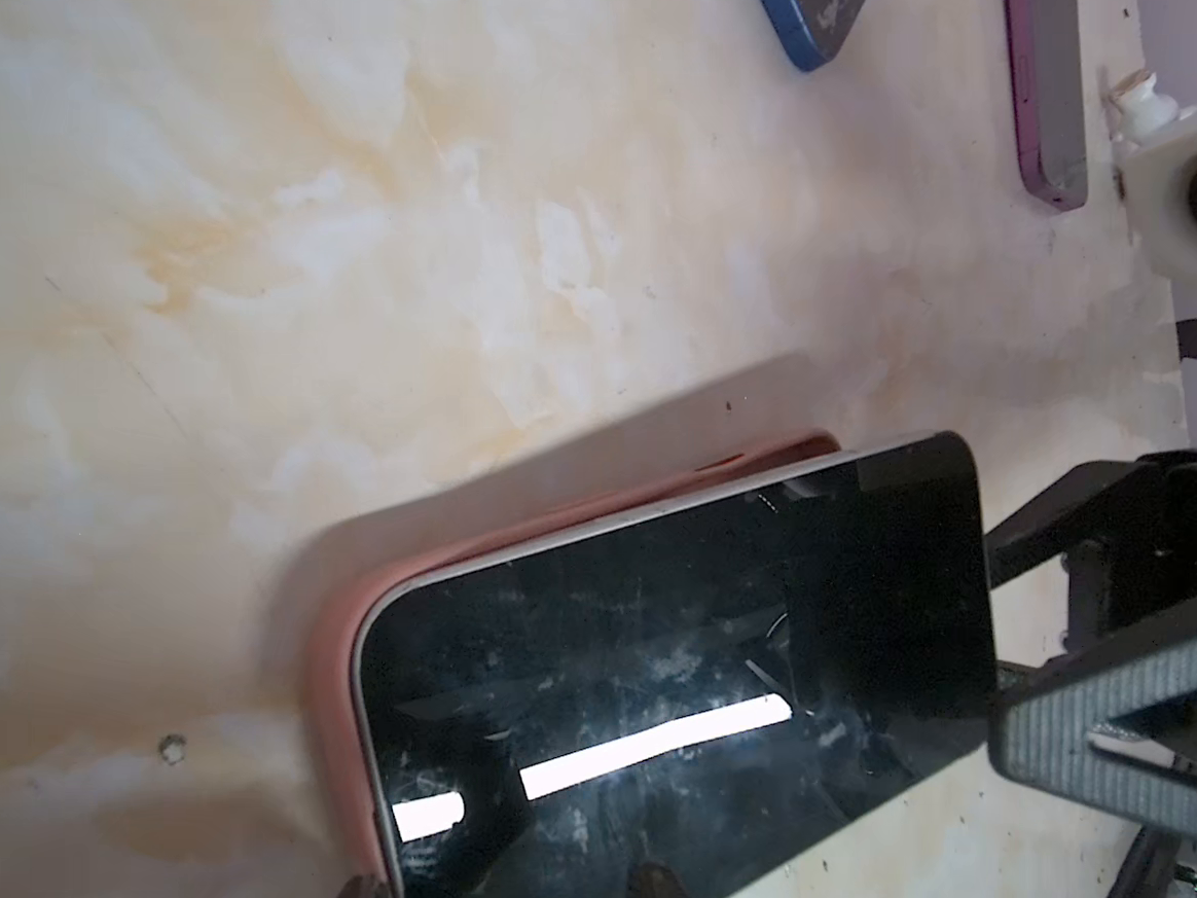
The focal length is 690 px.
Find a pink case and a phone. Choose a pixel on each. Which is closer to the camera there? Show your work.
Pink case: pixel (331, 644), depth ≈ 10.2 cm
Phone: pixel (674, 683), depth ≈ 12.3 cm
Compare the depths: 10.2 < 12.3
Closer to the camera: pink case
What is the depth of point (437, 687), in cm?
10.4
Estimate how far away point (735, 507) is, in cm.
12.8
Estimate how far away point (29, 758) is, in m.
0.083
